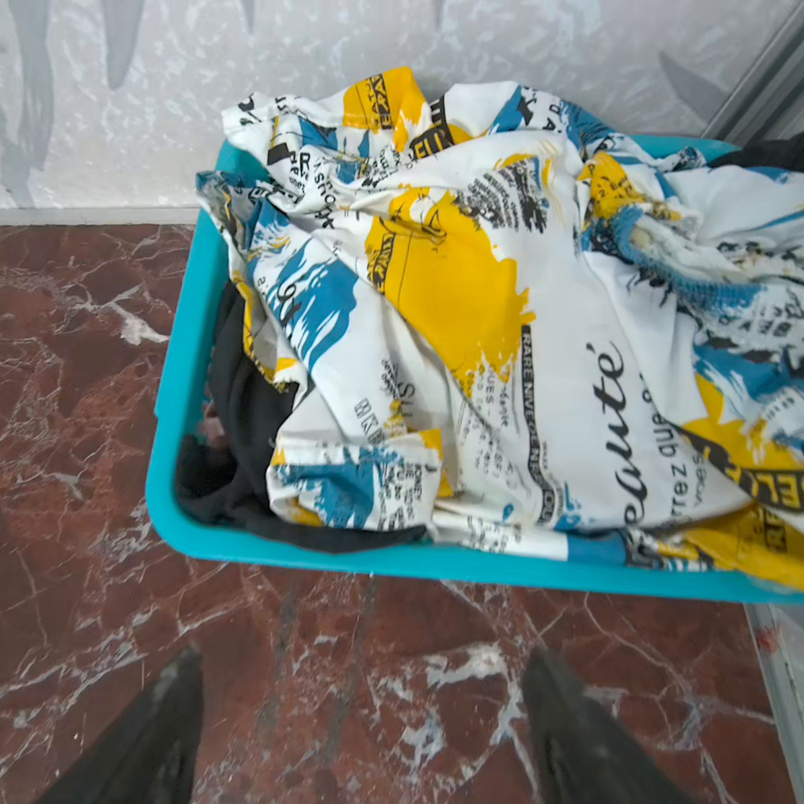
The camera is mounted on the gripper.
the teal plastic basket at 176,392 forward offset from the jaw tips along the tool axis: 155 millimeters
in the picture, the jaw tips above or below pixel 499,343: below
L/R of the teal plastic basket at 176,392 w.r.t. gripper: left
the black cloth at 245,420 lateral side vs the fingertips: left
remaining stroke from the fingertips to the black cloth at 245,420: 141 millimeters
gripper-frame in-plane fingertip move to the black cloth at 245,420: 55 millimeters to the left, then 22 millimeters down
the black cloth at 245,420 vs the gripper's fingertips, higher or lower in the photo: higher
